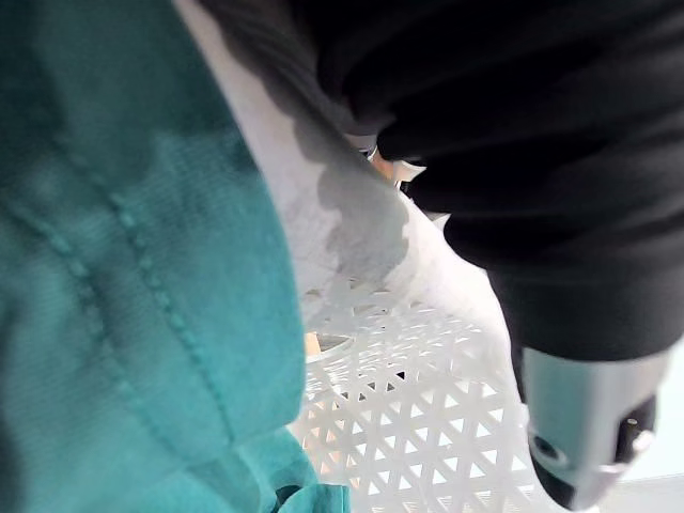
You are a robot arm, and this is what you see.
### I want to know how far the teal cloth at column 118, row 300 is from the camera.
0.041 m.

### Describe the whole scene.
Teal fabric with two rows of stitching fills the left side, close to the camera. Beside it is a white basket-like surface with a pattern of triangular holes, partly in shadow. On the right, a black ribbed covering ends in a silvery and black part.

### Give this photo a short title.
Teal fabric beside a white basket

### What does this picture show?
A close-up of stitched teal fabric next to a white surface with triangular holes, with a black ribbed sleeve and a silvery part on the right.

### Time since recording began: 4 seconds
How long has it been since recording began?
4 seconds

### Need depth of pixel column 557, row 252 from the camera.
0.056 m.

